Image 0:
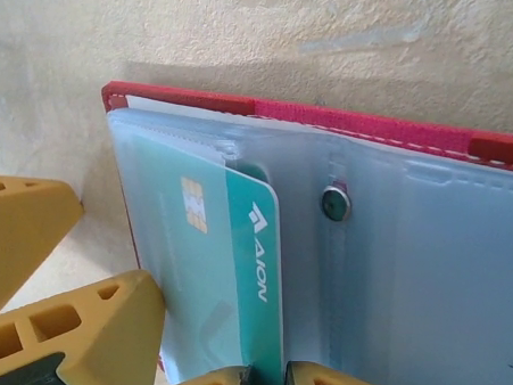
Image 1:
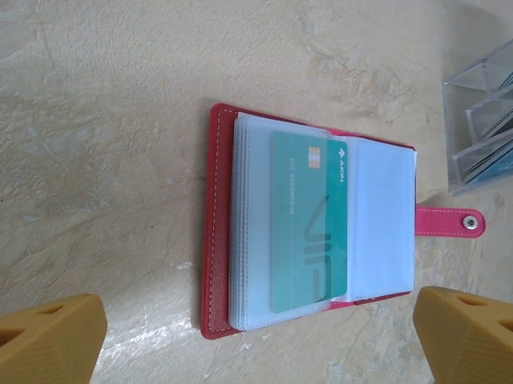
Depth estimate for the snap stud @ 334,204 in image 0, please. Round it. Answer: 0.09 m
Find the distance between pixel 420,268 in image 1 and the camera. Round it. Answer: 0.23 m
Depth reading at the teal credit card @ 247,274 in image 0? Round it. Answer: 0.09 m
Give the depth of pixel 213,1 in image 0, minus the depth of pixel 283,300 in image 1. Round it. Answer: -0.05 m
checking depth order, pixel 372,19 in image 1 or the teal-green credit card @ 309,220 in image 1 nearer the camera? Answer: the teal-green credit card @ 309,220 in image 1
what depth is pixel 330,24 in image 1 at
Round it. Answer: 0.19 m
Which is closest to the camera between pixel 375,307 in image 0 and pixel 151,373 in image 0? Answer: pixel 375,307 in image 0
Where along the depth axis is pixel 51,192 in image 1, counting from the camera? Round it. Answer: 0.11 m
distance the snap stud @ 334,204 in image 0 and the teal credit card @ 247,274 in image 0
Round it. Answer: 0.02 m
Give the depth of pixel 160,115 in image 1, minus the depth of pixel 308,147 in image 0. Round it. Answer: 0.05 m
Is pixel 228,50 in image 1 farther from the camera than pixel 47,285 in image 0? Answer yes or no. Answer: no
